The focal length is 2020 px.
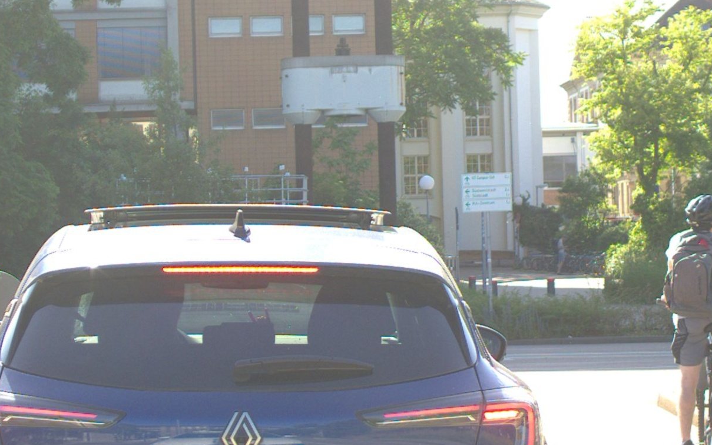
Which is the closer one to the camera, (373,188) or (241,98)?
(373,188)

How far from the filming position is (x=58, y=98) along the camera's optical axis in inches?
2513

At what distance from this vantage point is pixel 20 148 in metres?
54.2

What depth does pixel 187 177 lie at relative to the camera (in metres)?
41.0

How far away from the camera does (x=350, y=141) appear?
6747cm

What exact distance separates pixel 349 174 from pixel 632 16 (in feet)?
66.1

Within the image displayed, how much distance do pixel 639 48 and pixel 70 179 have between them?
3098 cm

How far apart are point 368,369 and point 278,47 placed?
246 ft

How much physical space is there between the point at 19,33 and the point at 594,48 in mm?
31509

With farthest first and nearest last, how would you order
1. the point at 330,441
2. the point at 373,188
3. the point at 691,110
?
the point at 691,110
the point at 373,188
the point at 330,441

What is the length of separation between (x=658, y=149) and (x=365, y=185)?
14786 mm

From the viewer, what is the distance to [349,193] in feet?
209

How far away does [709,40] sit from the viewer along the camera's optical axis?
78771 mm

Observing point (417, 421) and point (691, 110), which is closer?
point (417, 421)

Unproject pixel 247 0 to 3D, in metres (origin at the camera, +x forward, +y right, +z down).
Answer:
(79.59, -4.30, -8.69)

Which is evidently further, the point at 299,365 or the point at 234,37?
the point at 234,37

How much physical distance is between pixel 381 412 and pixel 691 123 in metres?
72.4

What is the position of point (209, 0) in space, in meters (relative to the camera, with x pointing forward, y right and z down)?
(79.54, -5.79, -8.70)

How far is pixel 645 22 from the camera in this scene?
7878 cm

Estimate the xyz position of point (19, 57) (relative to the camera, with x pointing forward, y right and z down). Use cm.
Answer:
(5374, -898, -436)

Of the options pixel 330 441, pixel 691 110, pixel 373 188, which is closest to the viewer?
pixel 330 441

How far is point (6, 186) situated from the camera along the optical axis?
52974mm

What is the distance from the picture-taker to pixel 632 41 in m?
79.5
